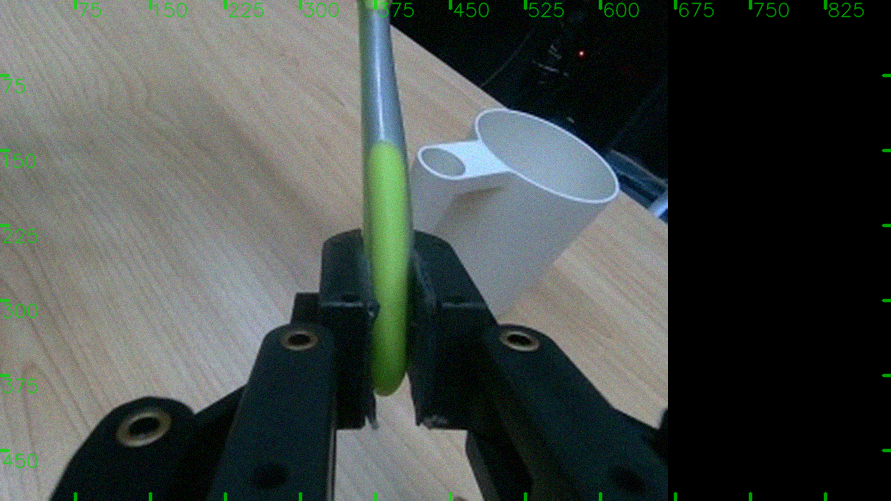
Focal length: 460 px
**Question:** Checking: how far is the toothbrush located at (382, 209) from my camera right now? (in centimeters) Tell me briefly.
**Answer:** From the viewpoint of this photo, the toothbrush located at (382, 209) is 7.6 centimeters away.

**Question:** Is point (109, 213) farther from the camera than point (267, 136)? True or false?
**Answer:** False.

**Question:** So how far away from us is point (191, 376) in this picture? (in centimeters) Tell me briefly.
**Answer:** From where the picture was taken, point (191, 376) is about 20.0 centimeters away.

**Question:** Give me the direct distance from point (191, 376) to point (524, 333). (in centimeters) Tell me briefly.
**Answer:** The Euclidean distance from point (191, 376) to point (524, 333) measures 16.4 centimeters.

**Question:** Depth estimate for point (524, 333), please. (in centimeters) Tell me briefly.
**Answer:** Measured from the camera, point (524, 333) is 7.2 centimeters away.

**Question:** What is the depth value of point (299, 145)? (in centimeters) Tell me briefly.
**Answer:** Looking through the camera, point (299, 145) is about 34.2 centimeters away.

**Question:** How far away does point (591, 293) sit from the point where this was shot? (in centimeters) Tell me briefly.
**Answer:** The camera is separated from point (591, 293) by 31.0 centimeters.

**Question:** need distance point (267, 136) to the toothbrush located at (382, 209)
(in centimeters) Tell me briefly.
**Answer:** Between point (267, 136) and the toothbrush located at (382, 209), the distance is 28.2 centimeters.

